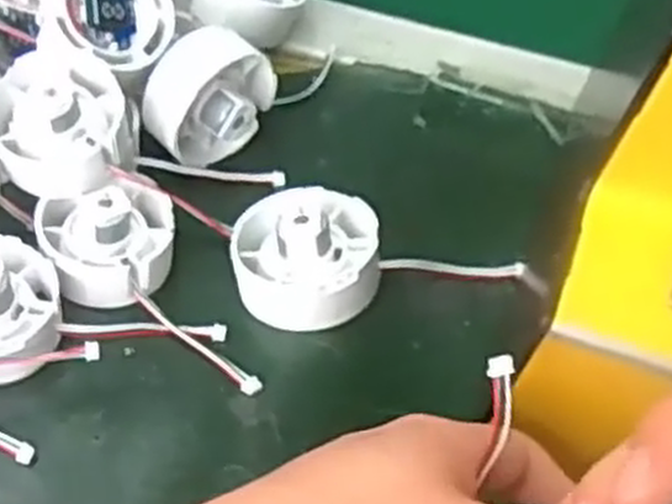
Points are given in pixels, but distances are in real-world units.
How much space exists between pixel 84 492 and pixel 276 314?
3.96 inches

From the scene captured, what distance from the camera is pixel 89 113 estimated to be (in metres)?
0.38

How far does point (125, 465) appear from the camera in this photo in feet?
1.08

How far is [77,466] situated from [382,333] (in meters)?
0.13

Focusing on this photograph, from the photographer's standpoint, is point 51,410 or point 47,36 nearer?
point 51,410

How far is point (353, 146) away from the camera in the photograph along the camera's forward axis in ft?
1.47

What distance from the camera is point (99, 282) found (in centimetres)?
36.6

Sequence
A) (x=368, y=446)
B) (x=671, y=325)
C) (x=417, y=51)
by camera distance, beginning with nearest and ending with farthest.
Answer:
(x=368, y=446) < (x=671, y=325) < (x=417, y=51)

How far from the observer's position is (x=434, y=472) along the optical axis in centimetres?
25.1

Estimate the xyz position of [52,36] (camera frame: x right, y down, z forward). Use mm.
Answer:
(-116, -89, 391)

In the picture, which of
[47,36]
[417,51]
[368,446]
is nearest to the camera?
[368,446]

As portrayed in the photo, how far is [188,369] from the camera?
0.36 metres

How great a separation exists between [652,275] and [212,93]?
0.18m

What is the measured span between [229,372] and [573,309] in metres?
0.12

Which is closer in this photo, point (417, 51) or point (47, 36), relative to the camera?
point (47, 36)

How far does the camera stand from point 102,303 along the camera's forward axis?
367 millimetres

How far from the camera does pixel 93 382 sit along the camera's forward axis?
13.79 inches

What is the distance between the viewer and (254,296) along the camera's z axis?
37.4 centimetres

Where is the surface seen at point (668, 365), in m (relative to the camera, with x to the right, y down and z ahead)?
(0.089, 0.033, 0.294)

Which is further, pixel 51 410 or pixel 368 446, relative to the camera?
pixel 51 410

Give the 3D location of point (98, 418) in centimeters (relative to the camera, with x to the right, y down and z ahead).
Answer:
(-8.6, 6.1, 34.1)

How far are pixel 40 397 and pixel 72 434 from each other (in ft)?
0.07

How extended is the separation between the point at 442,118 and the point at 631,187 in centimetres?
14.7
